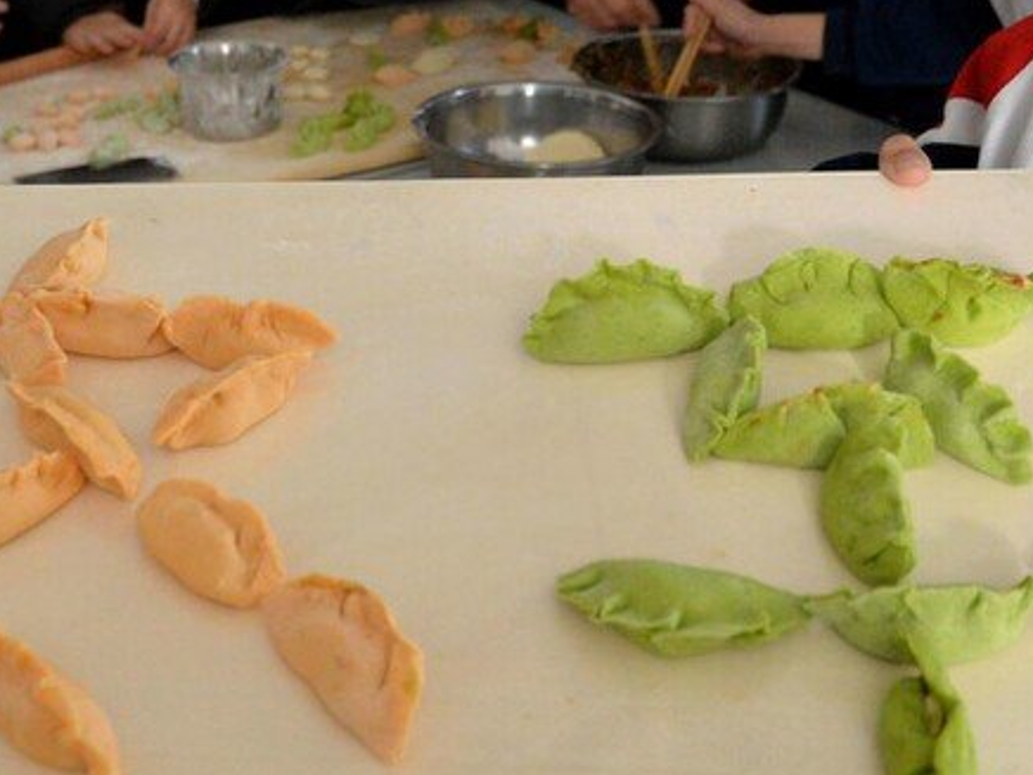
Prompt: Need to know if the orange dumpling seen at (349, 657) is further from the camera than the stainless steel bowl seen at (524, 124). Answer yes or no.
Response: no

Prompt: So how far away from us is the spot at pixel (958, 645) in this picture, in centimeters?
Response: About 67.5 centimeters from the camera.

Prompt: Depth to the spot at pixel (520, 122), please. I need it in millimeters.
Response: About 1873 millimeters.

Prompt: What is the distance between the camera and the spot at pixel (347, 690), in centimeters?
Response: Looks like 67.0 centimeters.

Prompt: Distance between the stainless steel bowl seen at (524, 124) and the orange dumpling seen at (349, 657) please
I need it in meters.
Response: approx 1.214 meters

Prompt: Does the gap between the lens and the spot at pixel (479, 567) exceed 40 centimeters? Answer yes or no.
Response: yes

